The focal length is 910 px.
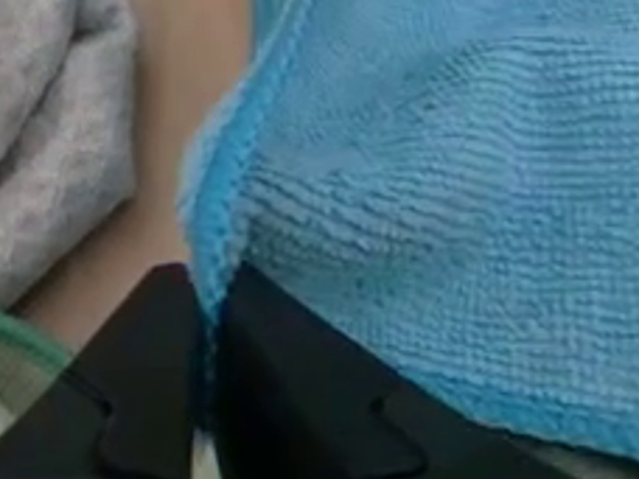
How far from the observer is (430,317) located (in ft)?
0.53

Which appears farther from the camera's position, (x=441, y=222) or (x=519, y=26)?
(x=519, y=26)

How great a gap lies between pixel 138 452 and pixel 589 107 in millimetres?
132

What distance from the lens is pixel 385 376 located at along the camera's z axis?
79mm

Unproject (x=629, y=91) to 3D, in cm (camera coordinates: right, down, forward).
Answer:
(5.3, -2.7, 17.4)

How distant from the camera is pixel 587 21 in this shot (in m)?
0.19

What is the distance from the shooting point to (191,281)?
9.9 centimetres

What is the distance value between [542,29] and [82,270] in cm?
10.4

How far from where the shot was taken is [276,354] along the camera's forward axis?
82mm

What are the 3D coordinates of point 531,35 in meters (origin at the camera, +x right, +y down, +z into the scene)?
(0.039, -0.039, 0.181)

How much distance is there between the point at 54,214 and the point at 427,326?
73 mm

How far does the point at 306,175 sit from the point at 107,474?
0.10 m

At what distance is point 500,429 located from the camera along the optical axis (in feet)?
0.53

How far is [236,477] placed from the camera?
94 mm

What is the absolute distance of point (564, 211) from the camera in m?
0.17

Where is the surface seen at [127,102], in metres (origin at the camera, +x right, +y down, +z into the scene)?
(-0.041, -0.029, 0.189)

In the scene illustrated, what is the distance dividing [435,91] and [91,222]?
7.2 cm

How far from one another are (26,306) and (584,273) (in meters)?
0.11

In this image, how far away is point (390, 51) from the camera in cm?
17.7
